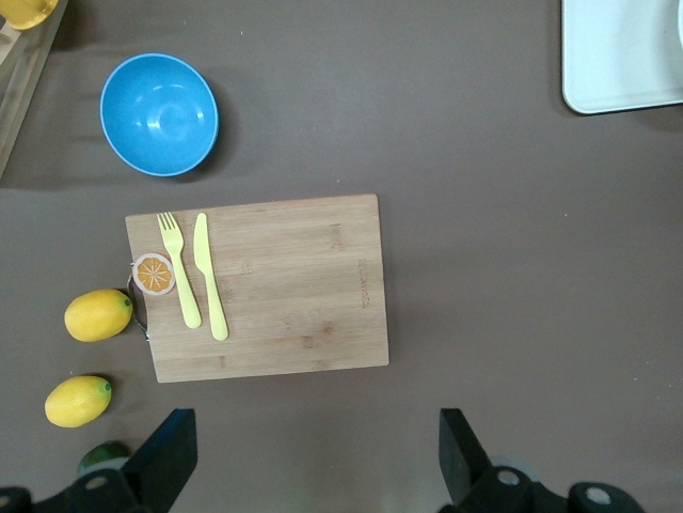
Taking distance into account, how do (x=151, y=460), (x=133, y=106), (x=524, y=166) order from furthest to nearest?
(x=524, y=166) → (x=133, y=106) → (x=151, y=460)

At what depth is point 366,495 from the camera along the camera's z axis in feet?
2.100

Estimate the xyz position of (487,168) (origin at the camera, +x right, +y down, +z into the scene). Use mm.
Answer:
(186, -121, 540)

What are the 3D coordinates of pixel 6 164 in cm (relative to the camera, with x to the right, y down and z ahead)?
(-44.2, -12.7, 53.6)

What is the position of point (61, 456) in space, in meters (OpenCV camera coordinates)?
(-0.432, 0.298, 0.625)

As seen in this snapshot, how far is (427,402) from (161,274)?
1.366ft

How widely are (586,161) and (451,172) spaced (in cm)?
17.7

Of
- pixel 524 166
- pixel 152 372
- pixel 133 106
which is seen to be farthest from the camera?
pixel 152 372

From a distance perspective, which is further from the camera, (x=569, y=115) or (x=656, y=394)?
(x=656, y=394)

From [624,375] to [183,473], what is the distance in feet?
2.171

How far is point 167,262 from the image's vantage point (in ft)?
1.794

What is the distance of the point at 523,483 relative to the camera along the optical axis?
0.102m

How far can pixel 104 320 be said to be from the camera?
52.8cm

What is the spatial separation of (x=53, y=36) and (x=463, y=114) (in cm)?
51.5

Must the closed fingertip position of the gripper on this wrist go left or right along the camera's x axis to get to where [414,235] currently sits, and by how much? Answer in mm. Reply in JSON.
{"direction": "right", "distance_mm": 104}

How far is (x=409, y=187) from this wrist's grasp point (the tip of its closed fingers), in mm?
423

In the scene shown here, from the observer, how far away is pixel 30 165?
0.537 metres

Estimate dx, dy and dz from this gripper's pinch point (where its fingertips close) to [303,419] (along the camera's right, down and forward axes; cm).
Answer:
(-5.1, 17.2, 44.8)

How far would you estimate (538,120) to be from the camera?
1.732 feet

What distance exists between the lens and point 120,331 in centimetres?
58.4

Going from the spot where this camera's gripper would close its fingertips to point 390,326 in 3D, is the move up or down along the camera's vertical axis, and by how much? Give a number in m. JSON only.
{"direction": "down", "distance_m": 0.029}

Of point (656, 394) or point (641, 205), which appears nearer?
point (641, 205)

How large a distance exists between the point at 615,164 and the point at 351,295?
38.8 cm

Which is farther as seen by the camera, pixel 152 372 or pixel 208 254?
pixel 152 372

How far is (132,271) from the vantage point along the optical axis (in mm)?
550

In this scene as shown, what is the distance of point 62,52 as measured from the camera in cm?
51.0

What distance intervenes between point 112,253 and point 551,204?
1.957ft
